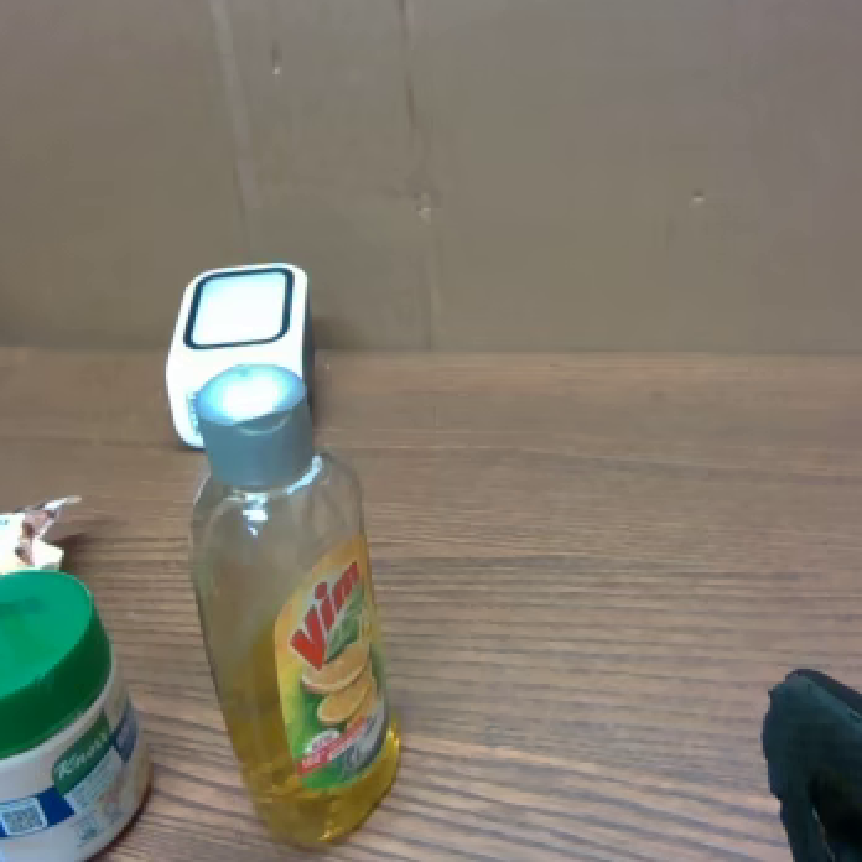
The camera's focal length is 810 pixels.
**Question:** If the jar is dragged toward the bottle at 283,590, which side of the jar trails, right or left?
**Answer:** left

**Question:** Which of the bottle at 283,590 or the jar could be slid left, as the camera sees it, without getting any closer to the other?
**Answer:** the jar

